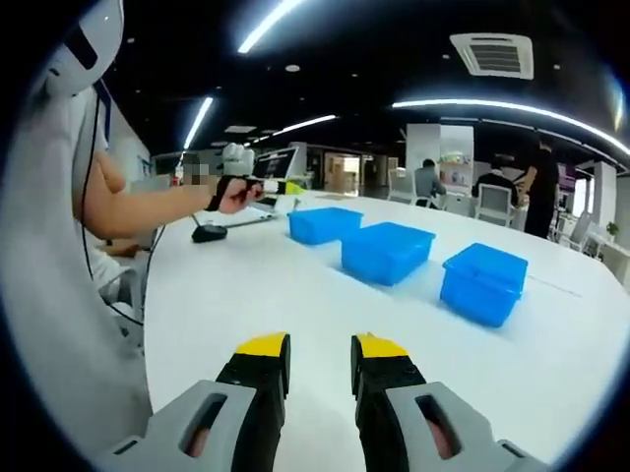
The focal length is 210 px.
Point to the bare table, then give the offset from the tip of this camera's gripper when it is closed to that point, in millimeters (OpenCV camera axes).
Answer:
(295,294), offset (-44, 22, 146)

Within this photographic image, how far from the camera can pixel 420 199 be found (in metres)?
2.470

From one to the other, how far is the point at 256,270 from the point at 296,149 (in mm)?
484

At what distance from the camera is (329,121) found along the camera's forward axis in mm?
4259

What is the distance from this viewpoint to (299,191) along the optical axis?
0.470m

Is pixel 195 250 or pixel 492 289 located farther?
pixel 195 250

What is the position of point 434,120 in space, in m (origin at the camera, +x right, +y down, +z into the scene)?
(2.741, -2.807, 3.853)

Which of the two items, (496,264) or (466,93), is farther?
(466,93)

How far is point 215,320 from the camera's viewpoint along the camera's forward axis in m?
0.208

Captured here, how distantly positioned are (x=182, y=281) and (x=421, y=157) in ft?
16.706

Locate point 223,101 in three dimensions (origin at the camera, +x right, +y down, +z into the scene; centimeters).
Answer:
(-199.4, -281.3, 329.2)

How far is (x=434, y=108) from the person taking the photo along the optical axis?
3307mm

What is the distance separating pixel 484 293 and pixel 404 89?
388.1 centimetres

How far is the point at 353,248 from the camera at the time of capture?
0.329 metres

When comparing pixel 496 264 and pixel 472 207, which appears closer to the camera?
pixel 496 264

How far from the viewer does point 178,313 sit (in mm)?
208

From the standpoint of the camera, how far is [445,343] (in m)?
0.170

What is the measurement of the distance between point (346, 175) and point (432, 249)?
14.085 feet
